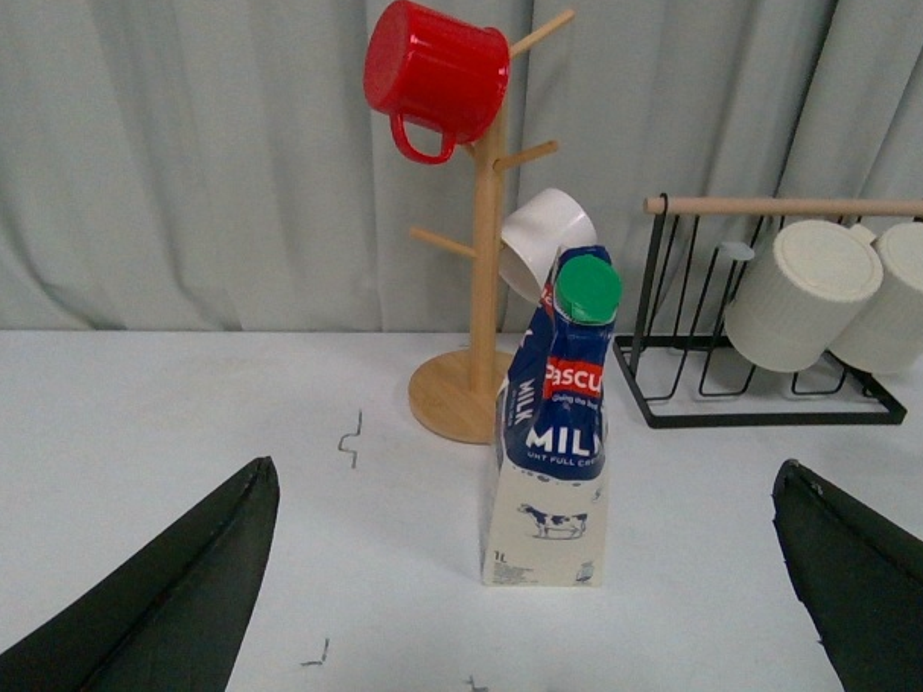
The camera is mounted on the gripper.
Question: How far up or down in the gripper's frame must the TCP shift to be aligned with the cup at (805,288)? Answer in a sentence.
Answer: In gripper coordinates, the vertical correction needed to align with the cup at (805,288) is 11.0 cm down.

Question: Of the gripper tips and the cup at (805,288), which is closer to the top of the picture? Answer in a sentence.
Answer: The cup at (805,288) is nearer the top of the picture than the gripper tips.

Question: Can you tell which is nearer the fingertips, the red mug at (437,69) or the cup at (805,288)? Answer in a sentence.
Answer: The closer one is the red mug.

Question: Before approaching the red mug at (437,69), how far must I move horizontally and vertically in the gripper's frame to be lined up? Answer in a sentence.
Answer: The gripper should go 2.1 cm to the left and 2.7 cm up.

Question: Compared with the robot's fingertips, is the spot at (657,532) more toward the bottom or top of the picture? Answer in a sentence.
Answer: The spot at (657,532) is closer to the bottom edge than the robot's fingertips.

